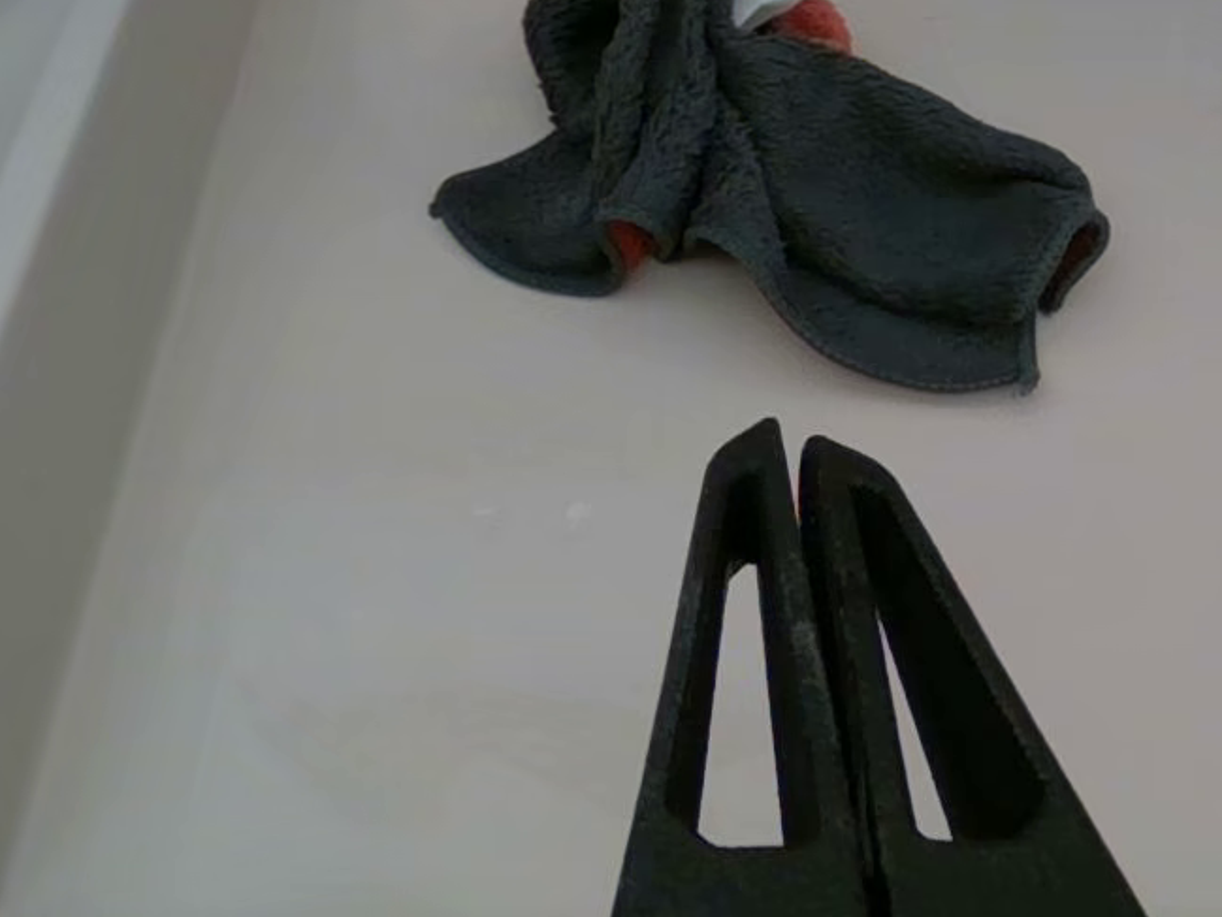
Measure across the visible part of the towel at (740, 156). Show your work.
Real span ≈ 16.7 cm
Endpoints: (525, 46), (1046, 314)
Span in pixels = √((1046 - 525)² + (314 - 46)²) = 586 px
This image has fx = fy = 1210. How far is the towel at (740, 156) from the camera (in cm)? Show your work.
Distance from the camera = focal length · real span / span in pixels = 1210 · 16.7 / 586 = 34.5 cm
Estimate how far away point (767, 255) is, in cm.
31.0
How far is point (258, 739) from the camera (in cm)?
27.1
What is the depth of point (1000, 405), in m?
0.319
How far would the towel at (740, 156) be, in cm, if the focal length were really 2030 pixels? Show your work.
Distance from the camera = focal length · real span / span in pixels = 2030 · 16.7 / 586 = 57.9 cm
